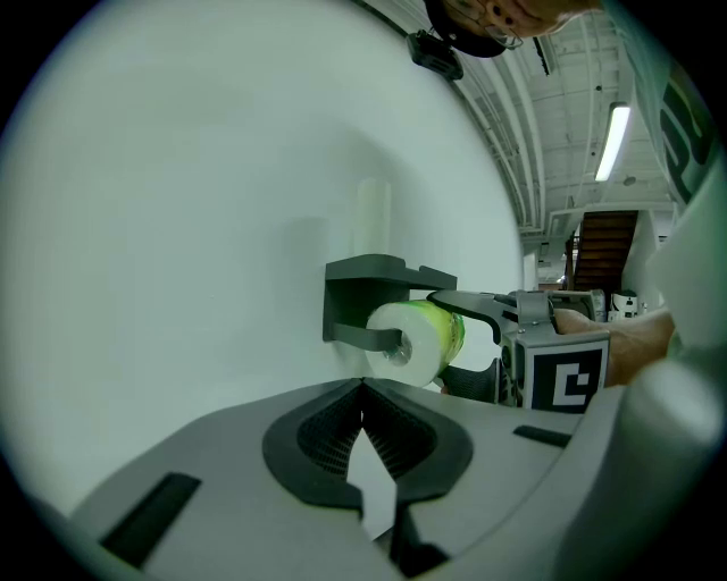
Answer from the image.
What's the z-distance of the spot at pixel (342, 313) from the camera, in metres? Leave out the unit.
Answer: 0.23
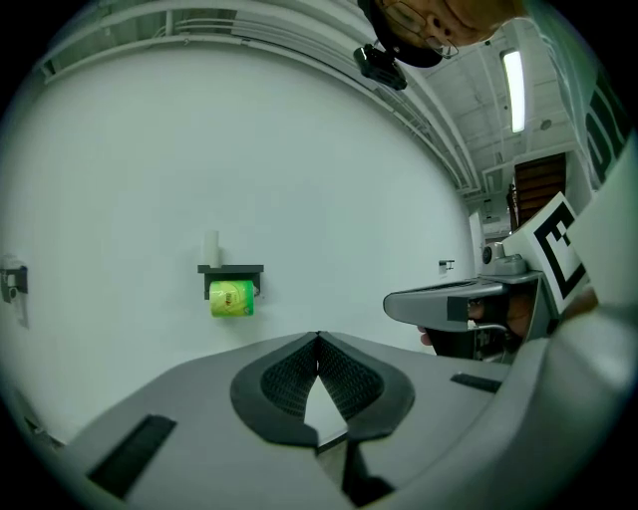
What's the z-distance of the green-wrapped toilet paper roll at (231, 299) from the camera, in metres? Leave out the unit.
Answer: 0.32
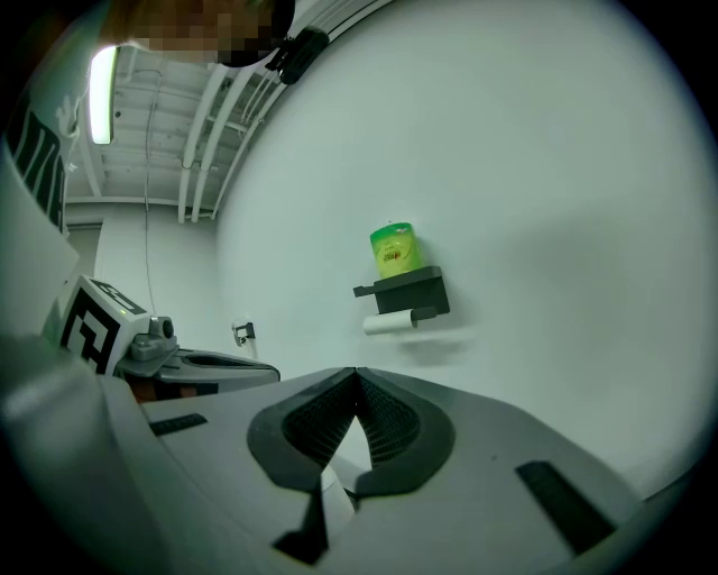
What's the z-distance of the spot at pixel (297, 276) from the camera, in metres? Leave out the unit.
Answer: 0.63
